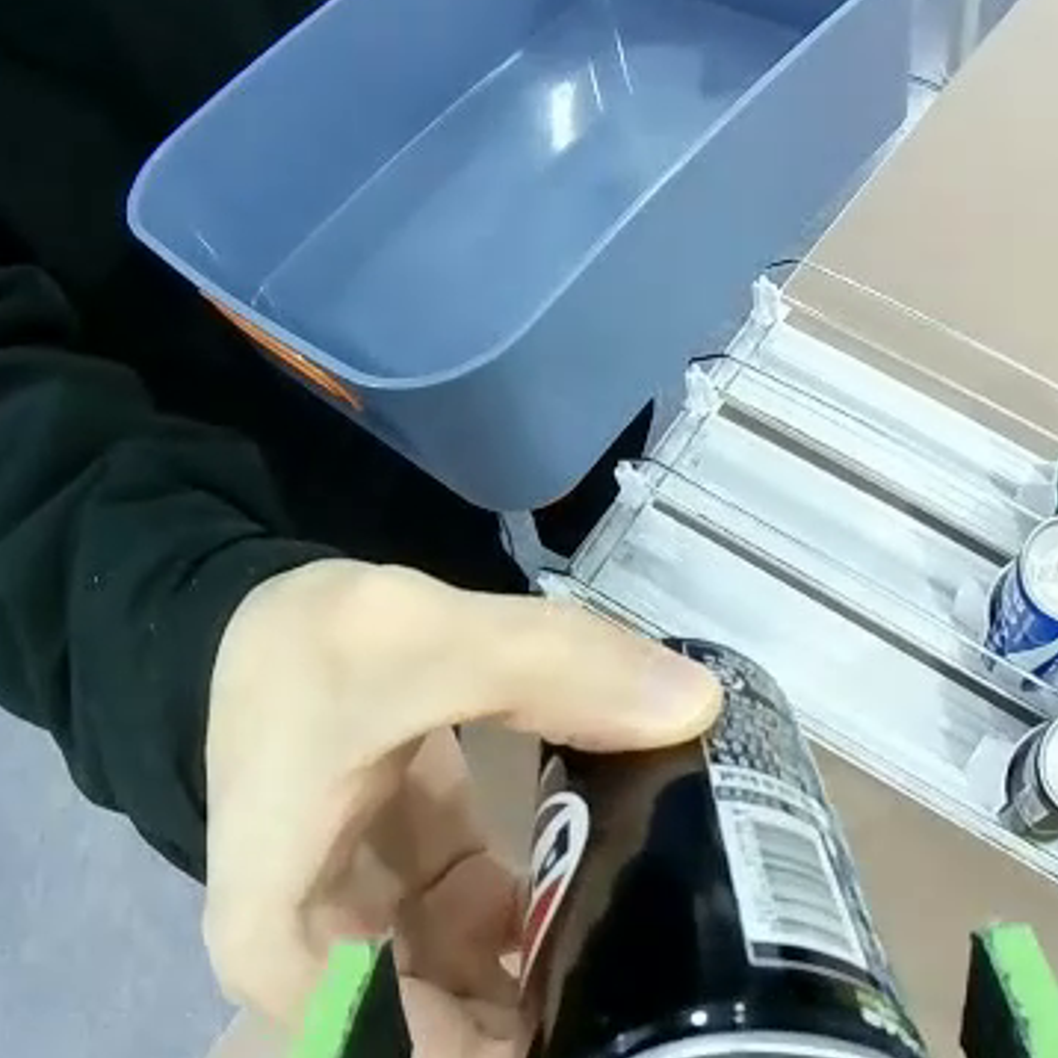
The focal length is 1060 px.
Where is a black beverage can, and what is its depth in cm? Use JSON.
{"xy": [731, 997], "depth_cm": 10.8}
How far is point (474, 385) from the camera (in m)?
0.28
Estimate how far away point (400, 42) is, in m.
0.39
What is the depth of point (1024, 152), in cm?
68.1
